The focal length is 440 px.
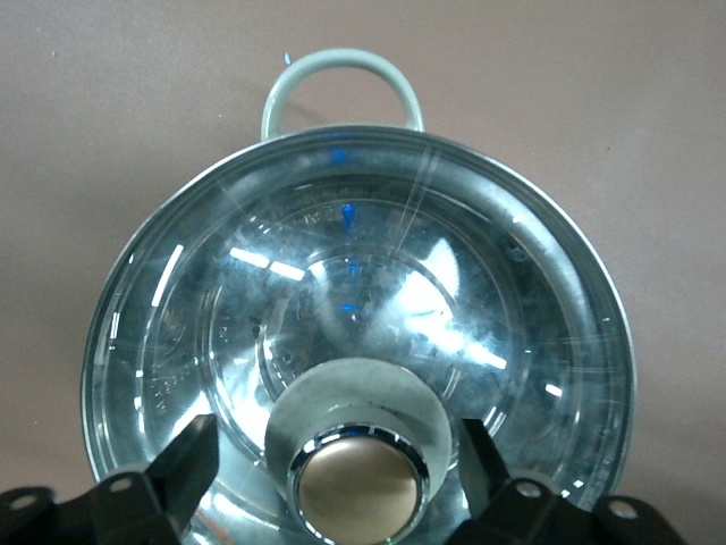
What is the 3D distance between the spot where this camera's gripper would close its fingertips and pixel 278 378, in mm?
121

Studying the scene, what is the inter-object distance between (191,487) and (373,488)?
0.05 metres

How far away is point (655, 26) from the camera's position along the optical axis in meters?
0.30

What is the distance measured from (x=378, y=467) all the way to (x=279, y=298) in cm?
15.4

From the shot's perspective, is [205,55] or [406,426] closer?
[406,426]

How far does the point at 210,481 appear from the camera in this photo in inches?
5.71

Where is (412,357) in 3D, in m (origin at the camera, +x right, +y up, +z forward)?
(0.030, -0.053, 0.293)

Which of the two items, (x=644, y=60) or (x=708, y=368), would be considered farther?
(x=708, y=368)

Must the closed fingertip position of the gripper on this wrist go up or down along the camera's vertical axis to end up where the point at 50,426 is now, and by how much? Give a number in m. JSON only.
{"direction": "down", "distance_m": 0.050}

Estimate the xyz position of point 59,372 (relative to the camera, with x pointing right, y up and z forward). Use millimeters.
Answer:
(-229, -71, 325)

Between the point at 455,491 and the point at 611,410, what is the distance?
80 mm

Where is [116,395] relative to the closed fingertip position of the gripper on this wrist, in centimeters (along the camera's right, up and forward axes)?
(-10.0, 1.0, 2.9)

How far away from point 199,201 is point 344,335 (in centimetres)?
13.7

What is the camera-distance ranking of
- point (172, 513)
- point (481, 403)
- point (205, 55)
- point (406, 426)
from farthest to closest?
point (205, 55), point (481, 403), point (406, 426), point (172, 513)

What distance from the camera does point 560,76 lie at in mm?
307

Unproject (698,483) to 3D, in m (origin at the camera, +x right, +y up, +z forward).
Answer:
(0.265, -0.164, 0.348)

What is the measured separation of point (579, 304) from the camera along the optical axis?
7.77 inches

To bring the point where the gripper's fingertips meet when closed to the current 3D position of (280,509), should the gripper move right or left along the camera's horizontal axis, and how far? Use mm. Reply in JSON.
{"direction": "left", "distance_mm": 31}

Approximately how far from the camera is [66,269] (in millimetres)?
315

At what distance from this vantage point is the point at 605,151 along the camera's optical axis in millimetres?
314

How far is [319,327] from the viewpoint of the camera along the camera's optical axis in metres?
0.29

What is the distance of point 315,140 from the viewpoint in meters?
0.18

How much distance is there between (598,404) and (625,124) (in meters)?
0.22

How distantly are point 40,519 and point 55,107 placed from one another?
304 mm

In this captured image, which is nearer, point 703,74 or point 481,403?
point 481,403

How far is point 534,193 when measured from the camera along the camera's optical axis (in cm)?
18.1

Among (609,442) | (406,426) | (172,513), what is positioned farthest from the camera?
(609,442)
